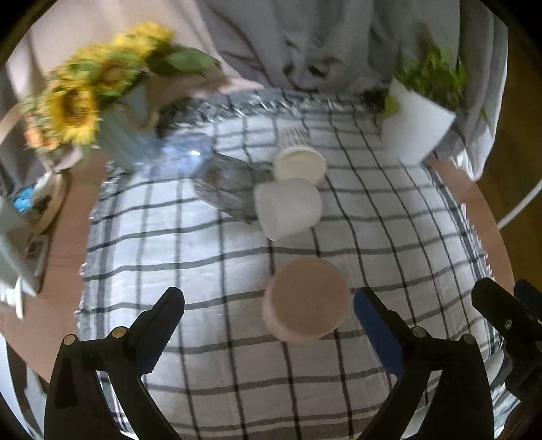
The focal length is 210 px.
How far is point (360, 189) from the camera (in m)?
0.31
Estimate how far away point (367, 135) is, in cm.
38.4
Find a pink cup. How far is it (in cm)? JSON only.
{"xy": [307, 298], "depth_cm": 13.3}
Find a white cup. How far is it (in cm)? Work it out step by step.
Location: (288, 206)
Opposite edges: (280, 181), (298, 232)
Apparent span = √((298 − 280)² + (232 − 181)²) = 54 px
Actual span ≈ 6.2 cm
Depth = focal length × actual span ÷ apparent span = 210 × 6.2 ÷ 54 = 24.1 cm
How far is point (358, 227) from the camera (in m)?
0.28
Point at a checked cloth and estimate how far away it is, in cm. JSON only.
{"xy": [396, 233], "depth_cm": 27.2}
